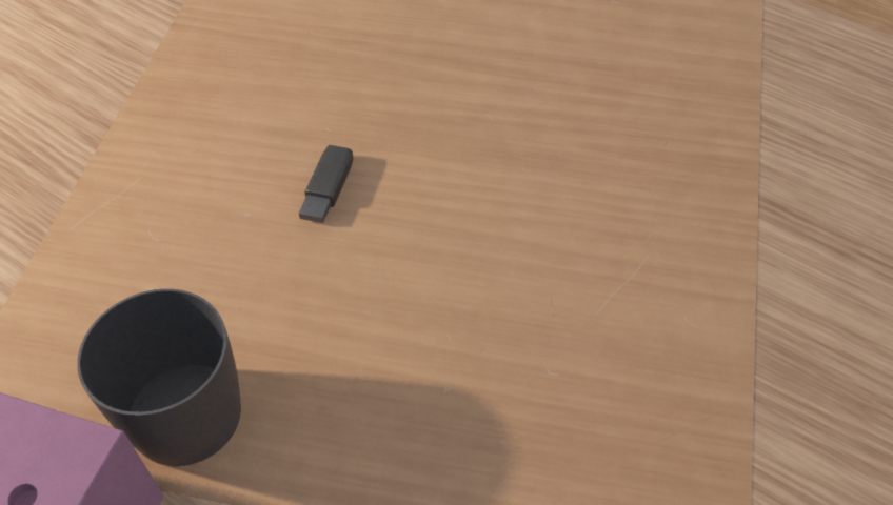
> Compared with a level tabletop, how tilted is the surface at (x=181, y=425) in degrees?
87 degrees
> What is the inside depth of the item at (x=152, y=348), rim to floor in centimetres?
4.9 cm
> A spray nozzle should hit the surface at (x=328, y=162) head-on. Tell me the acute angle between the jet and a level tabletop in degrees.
89 degrees
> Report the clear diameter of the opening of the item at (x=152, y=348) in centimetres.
5.3 cm
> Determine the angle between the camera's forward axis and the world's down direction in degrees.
38 degrees
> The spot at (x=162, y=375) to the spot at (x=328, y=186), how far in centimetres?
11.8 cm
